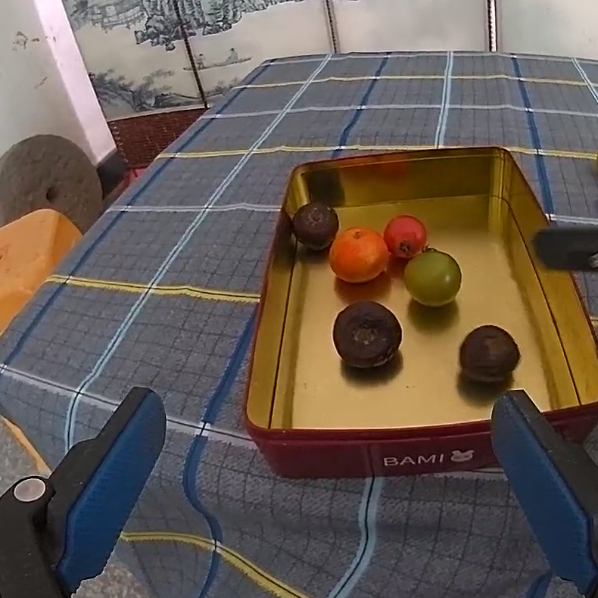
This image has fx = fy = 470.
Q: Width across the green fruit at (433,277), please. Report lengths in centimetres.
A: 3.7 centimetres
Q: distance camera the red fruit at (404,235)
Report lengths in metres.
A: 0.323 metres
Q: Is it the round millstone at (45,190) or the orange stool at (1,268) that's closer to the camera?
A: the orange stool
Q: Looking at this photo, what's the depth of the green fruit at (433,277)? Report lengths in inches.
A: 11.1 inches
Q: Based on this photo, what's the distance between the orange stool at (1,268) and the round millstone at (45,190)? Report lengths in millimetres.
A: 837 millimetres
